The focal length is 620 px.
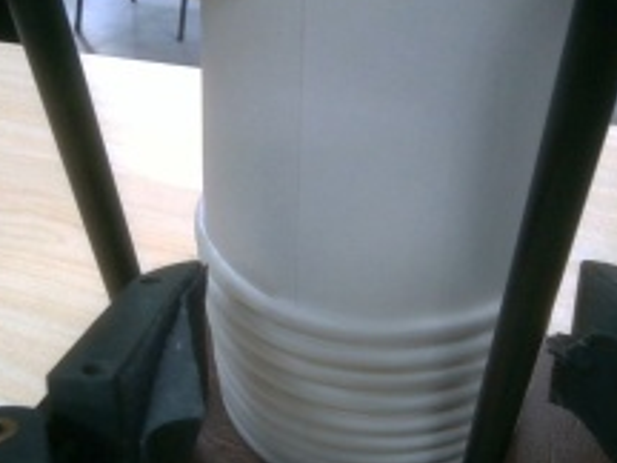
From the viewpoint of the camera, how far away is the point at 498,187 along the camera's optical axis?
0.296ft

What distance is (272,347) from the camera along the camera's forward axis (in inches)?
4.30

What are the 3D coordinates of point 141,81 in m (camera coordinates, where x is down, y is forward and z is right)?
(-0.082, 0.350, -0.092)

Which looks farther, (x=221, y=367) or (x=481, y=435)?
(x=221, y=367)

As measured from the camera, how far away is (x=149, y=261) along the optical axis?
0.706ft

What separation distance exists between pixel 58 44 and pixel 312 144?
36mm

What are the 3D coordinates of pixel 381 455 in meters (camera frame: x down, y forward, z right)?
(0.043, 0.117, 0.014)

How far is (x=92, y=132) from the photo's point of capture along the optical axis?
0.305 ft

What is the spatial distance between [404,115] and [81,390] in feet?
0.17

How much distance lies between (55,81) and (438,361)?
7.2 cm

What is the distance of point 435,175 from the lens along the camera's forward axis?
87 mm

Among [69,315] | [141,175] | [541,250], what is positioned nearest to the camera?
[541,250]

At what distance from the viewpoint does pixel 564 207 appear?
71 millimetres

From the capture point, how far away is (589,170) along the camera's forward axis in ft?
0.23

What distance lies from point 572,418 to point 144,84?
0.28m

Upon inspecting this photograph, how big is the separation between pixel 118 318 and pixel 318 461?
61mm

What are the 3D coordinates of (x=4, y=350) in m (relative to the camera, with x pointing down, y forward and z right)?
(0.035, 0.182, -0.088)

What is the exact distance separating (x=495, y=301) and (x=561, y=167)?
1.53 inches

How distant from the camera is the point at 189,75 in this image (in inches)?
14.07

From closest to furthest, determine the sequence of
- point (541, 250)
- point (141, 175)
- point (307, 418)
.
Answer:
point (541, 250), point (307, 418), point (141, 175)

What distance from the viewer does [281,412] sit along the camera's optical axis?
11.8 centimetres

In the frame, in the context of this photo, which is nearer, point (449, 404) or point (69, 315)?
point (449, 404)

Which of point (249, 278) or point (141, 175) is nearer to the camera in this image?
point (249, 278)
